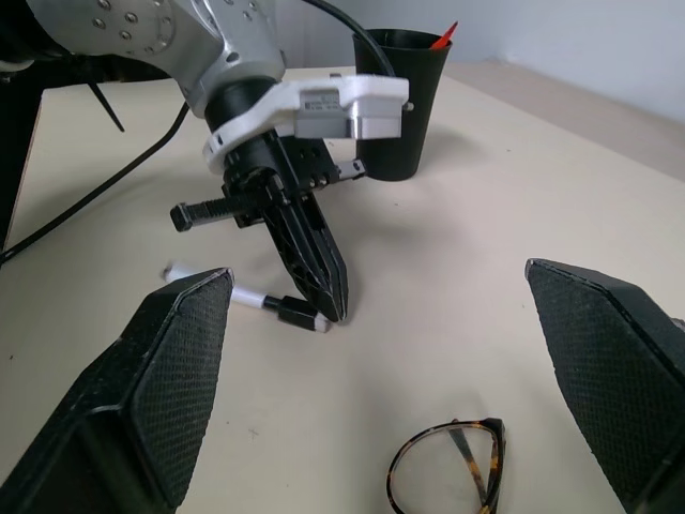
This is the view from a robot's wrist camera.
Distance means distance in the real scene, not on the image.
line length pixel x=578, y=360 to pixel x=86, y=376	3 inches.
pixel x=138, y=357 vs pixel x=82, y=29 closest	Pixel x=138, y=357.
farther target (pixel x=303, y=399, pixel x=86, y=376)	Pixel x=303, y=399.
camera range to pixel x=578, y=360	3 inches.
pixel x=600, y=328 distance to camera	3 inches.
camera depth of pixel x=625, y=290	3 inches.
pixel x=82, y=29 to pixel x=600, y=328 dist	10 inches.
